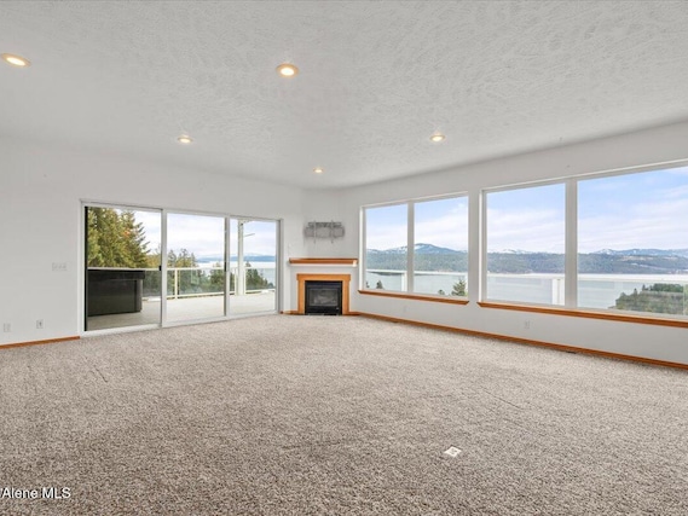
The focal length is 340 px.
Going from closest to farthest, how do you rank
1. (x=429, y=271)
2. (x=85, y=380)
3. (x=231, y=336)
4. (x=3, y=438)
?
1. (x=3, y=438)
2. (x=85, y=380)
3. (x=231, y=336)
4. (x=429, y=271)

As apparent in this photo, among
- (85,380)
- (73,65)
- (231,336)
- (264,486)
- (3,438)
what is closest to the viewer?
(264,486)

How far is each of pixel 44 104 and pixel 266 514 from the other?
4152mm

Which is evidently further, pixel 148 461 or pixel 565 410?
pixel 565 410

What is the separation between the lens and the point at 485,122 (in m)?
3.78

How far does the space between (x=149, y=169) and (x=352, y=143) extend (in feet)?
11.0

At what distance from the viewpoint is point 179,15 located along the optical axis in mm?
2043

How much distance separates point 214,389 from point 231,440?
91 cm

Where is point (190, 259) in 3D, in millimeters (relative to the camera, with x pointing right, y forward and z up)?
(-2755, 5945, -21)

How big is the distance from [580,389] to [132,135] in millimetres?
5557

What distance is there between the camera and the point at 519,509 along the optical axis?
1.60m

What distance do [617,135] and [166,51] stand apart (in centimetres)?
496

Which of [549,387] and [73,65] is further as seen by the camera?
[549,387]

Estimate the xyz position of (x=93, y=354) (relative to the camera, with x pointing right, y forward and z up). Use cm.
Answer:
(-299, 392, -115)

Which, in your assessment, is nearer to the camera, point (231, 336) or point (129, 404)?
point (129, 404)

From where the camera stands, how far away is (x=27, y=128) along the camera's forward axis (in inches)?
153

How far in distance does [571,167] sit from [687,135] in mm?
1068

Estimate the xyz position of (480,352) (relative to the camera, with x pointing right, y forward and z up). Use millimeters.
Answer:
(1714, 4318, -1188)

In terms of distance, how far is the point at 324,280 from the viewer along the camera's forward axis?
711cm

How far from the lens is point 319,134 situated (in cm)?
411

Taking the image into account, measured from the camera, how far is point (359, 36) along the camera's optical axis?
228cm

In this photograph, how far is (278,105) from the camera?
3.31m

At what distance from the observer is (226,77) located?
279 centimetres
